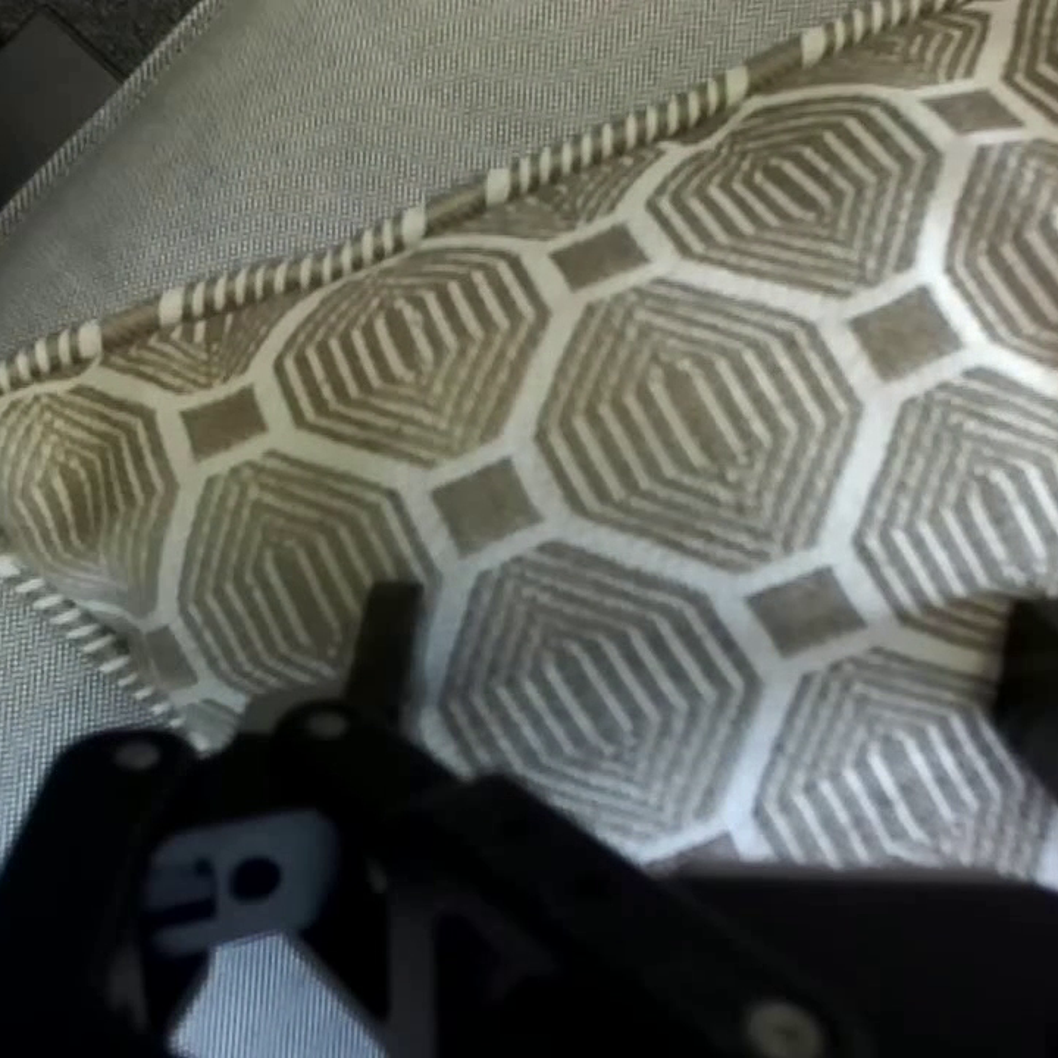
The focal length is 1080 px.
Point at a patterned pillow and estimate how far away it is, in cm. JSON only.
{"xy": [914, 335], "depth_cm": 16.3}
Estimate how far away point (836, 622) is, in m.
0.158
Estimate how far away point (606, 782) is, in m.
0.161
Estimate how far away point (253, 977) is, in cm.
25.7
